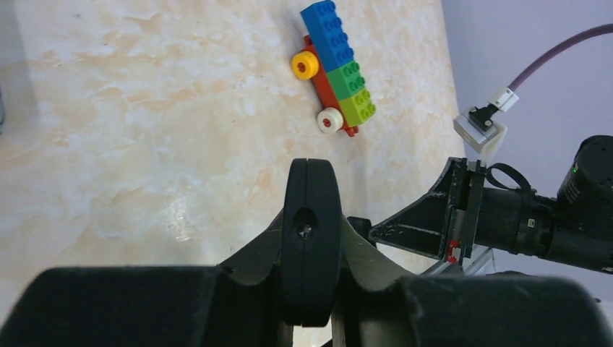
Is the toy train seen at column 333, row 65 more in the foreground than the point at column 423, row 73? True or false? True
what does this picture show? it shows a toy vehicle made of colourful blocks on a pale, glossy tabletop, seen from above a black robot gripper.
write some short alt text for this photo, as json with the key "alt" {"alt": "wrist camera view of a black gripper above a pale table with a colourful toy block vehicle"}
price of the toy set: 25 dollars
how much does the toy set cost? the toy set costs 25 dollars.
what is distance between the toy train seen at column 333, row 65 and the point at column 211, row 108
Tell me briefly. About 13.3cm.
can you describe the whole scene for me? a black robot gripper hangs over a shiny, cream-coloured surface with a marbled look. near the top there's a small wheeled toy with blue and green blocks stacked on a red base. on the right, another black mechanical part and a purplish cable with a pale connector stick into view.
